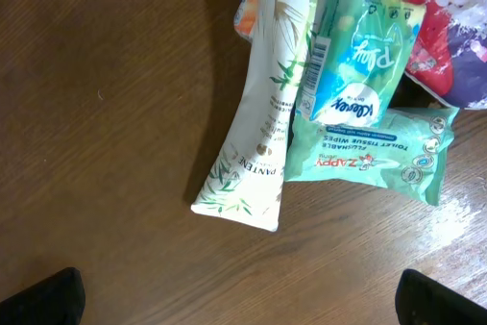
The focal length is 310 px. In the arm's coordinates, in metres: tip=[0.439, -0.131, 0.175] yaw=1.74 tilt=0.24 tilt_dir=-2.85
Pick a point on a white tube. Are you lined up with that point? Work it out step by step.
White tube: at (254, 126)
Where the gripper would land: (243, 182)
Gap right in the image ≈ 0.007 m
Gap up in the image ≈ 0.041 m
Image right, in the arm's axes = (cos(yaw), sin(yaw)) = (cos(1.74), sin(1.74)) = (-0.168, 0.986)
Image up, in the arm's axes = (-sin(yaw), cos(yaw)) = (-0.986, -0.168)
Move = gap right · image right + gap up · image up = 0.007 · (-0.168, 0.986) + 0.041 · (-0.986, -0.168) = (-0.042, 0.000) m
Target = tip + move = (0.439, -0.131) + (-0.042, 0.000) = (0.397, -0.131) m
Length of the move = √((-0.042)² + 0.000²) = 0.042 m
Lined up (within 0.02 m)? 0.042 ≥ 0.02, so no
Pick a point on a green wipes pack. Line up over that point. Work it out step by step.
Green wipes pack: at (369, 159)
Where the gripper would land: (243, 182)
Gap right in the image ≈ 0.096 m
Gap up in the image ≈ 0.017 m
Image right, in the arm's axes = (cos(yaw), sin(yaw)) = (cos(1.74), sin(1.74)) = (-0.168, 0.986)
Image up, in the arm's axes = (-sin(yaw), cos(yaw)) = (-0.986, -0.168)
Move = gap right · image right + gap up · image up = 0.096 · (-0.168, 0.986) + 0.017 · (-0.986, -0.168) = (-0.033, 0.092) m
Target = tip + move = (0.439, -0.131) + (-0.033, 0.092) = (0.406, -0.039) m
Length of the move = √((-0.033)² + 0.092²) = 0.098 m
Already lined up (within 0.02 m)? 0.098 ≥ 0.02, so no
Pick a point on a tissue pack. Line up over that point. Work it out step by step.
Tissue pack: at (354, 58)
Where the gripper would land: (243, 182)
Gap right in the image ≈ 0.065 m
Gap up in the image ≈ 0.083 m
Image right, in the arm's axes = (cos(yaw), sin(yaw)) = (cos(1.74), sin(1.74)) = (-0.168, 0.986)
Image up, in the arm's axes = (-sin(yaw), cos(yaw)) = (-0.986, -0.168)
Move = gap right · image right + gap up · image up = 0.065 · (-0.168, 0.986) + 0.083 · (-0.986, -0.168) = (-0.093, 0.050) m
Target = tip + move = (0.439, -0.131) + (-0.093, 0.050) = (0.346, -0.081) m
Length of the move = √((-0.093)² + 0.050²) = 0.106 m
Already lined up (within 0.02 m)? 0.106 ≥ 0.02, so no
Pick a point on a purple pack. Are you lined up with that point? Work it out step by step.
Purple pack: at (465, 43)
Where the gripper would land: (243, 182)
Gap right in the image ≈ 0.137 m
Gap up in the image ≈ 0.094 m
Image right, in the arm's axes = (cos(yaw), sin(yaw)) = (cos(1.74), sin(1.74)) = (-0.168, 0.986)
Image up, in the arm's axes = (-sin(yaw), cos(yaw)) = (-0.986, -0.168)
Move = gap right · image right + gap up · image up = 0.137 · (-0.168, 0.986) + 0.094 · (-0.986, -0.168) = (-0.116, 0.119) m
Target = tip + move = (0.439, -0.131) + (-0.116, 0.119) = (0.323, -0.012) m
Length of the move = √((-0.116)² + 0.119²) = 0.166 m
Lined up (within 0.02 m)? 0.166 ≥ 0.02, so no
